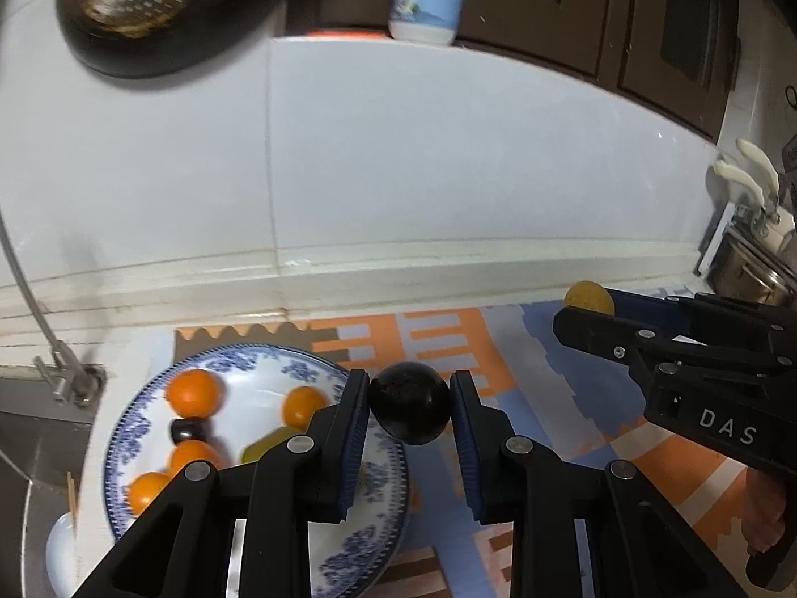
The segment joining the blue-rimmed plate at 351,552 and the small yellow fruit at 588,296 has a length of 19.1 cm.
The dark round fruit at 408,396 is roughly 2.5 cm across.
Seen from the camera, the dark round fruit at 408,396 lies at a depth of 10.6 cm.
